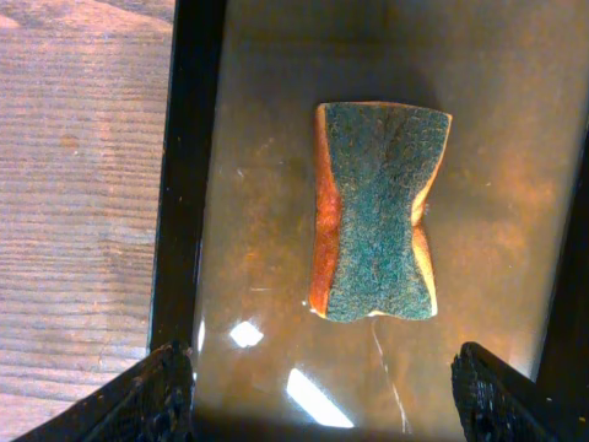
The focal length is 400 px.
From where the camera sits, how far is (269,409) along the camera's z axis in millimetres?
202

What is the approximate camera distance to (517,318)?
0.623 feet

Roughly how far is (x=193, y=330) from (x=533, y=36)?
0.211 meters

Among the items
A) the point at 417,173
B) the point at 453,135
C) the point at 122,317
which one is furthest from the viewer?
the point at 122,317

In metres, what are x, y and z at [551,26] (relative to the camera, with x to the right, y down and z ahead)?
(0.117, -0.089, 0.172)

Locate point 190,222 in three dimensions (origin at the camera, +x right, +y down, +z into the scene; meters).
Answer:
(-0.044, 0.001, 0.176)

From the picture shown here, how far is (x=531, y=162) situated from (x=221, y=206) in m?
0.148

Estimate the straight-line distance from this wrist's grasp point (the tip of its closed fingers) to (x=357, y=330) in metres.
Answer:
0.105

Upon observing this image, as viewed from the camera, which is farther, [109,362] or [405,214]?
[109,362]

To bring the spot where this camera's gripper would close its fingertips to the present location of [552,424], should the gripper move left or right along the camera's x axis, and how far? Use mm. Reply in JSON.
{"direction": "right", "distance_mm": 33}

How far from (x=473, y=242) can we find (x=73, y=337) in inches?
7.92

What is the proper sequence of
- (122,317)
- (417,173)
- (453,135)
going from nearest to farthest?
(417,173) → (453,135) → (122,317)

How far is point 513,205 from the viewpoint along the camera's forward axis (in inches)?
7.21

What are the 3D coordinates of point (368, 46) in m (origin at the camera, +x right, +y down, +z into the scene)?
(0.034, -0.079, 0.177)

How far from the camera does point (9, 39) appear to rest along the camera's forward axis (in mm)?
186

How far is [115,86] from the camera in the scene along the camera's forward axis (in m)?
0.187

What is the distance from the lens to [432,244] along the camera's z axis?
187 millimetres

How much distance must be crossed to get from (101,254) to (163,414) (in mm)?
132

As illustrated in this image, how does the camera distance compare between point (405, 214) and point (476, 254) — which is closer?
point (405, 214)

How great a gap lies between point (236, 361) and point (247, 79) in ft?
0.442

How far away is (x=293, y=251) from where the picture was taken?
0.626 ft

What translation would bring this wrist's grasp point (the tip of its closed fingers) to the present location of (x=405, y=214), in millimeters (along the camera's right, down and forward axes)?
(38, -37, 60)

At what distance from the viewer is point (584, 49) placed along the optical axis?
0.173 meters

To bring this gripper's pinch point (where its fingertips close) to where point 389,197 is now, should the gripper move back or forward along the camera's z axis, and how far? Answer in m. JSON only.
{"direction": "forward", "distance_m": 0.060}

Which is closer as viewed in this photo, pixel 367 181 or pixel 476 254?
pixel 367 181

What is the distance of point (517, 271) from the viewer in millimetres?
187

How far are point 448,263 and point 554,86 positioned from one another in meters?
0.096
